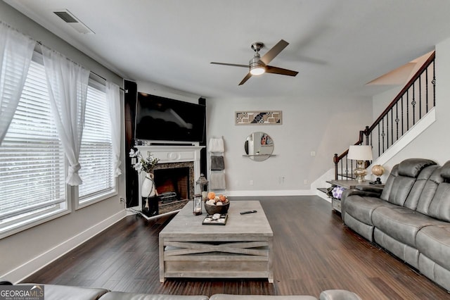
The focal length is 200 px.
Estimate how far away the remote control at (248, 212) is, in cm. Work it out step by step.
Opposite edges: (239, 213), (257, 211)
Actual size across the line of sight ≈ 20.9 cm
Apparent size = sqrt((257 - 239)^2 + (213 - 211)^2) = 18 px
Depth = focal length * actual size / apparent size = 200 * 20.9 / 18 = 232.2 cm
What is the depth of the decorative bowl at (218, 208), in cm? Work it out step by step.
Opposite edges: (204, 208), (229, 207)
Actual size across the line of sight ≈ 27.9 cm
Apparent size = sqrt((229 - 204)^2 + (208 - 207)^2) = 25 px
Depth = focal length * actual size / apparent size = 200 * 27.9 / 25 = 223.2 cm
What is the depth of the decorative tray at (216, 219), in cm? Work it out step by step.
Opposite edges: (203, 219), (227, 219)
Actual size across the line of sight ≈ 24.7 cm
Apparent size = 227 - 203 = 24 px
Depth = focal length * actual size / apparent size = 200 * 24.7 / 24 = 205.8 cm
